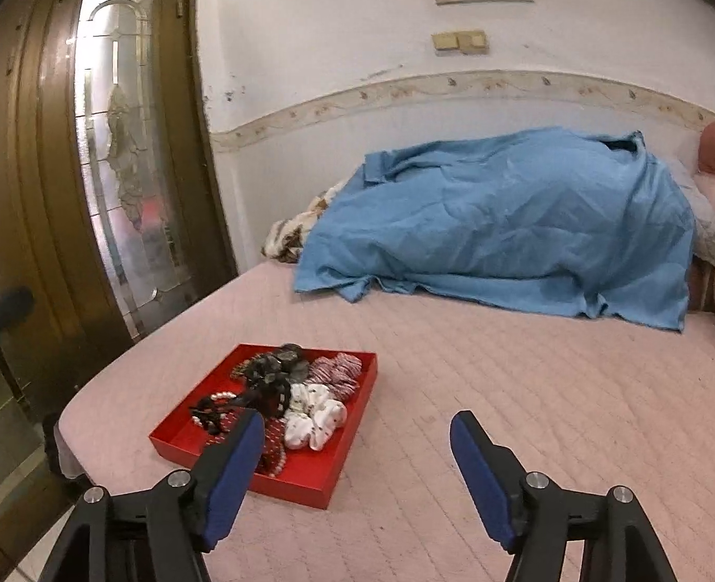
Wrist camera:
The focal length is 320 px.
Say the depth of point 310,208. The camera is 41.4 in from point 310,208.
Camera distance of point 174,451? 11.4 in.
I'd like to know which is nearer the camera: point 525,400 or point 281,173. Going with point 525,400.
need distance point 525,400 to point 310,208 approx 35.1 in
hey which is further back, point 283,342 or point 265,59 Point 265,59 is the more distant one.
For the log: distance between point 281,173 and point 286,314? Straight line: 29.5 in.
